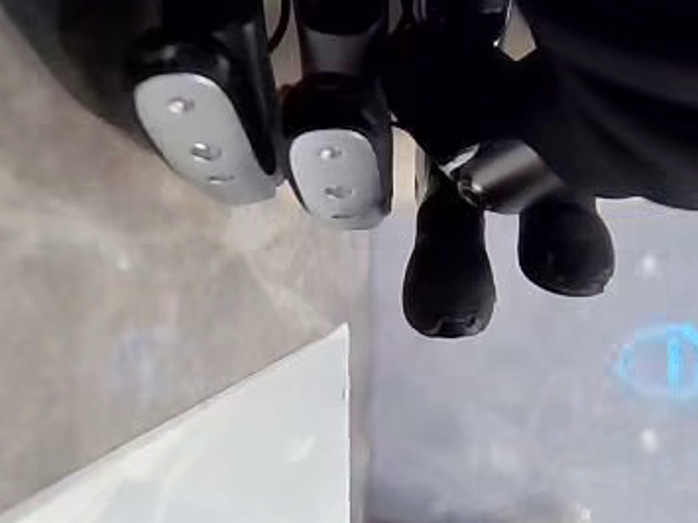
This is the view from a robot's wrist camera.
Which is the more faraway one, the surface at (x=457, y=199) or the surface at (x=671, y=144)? surface at (x=457, y=199)
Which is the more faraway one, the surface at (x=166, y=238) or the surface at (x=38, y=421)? surface at (x=166, y=238)
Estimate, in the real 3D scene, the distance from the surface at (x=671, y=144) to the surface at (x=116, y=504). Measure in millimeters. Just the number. 88
